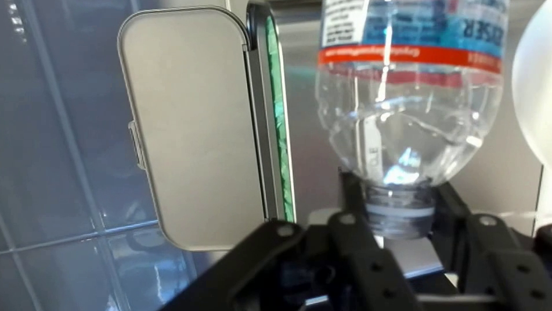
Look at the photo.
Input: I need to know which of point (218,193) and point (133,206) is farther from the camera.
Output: Point (133,206).
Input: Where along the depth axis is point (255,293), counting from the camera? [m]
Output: 0.099 m.
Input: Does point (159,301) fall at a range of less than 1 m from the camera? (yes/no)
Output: Yes.
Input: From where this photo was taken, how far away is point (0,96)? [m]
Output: 0.493 m.
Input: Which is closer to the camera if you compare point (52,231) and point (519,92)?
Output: Point (519,92).
